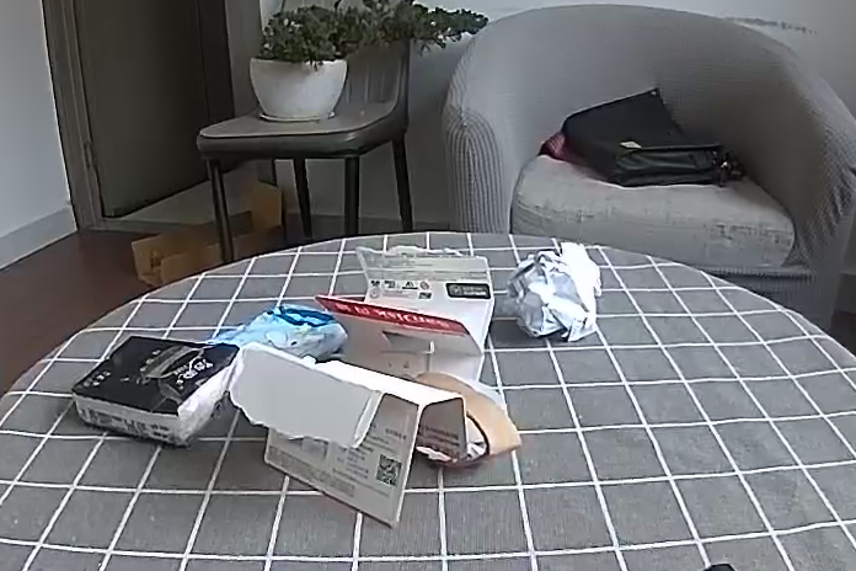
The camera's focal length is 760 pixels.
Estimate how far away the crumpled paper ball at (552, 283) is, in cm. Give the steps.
True span ≈ 5.0 cm
Edge pixels: (552, 249), (552, 340)
Span in pixels = 340 − 249 = 91 px
Distance from the camera = focal length × true span / span in pixels = 760 × 5.0 / 91 = 41.8 cm
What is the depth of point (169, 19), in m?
2.656
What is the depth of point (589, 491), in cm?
29.4
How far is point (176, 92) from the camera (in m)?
2.788
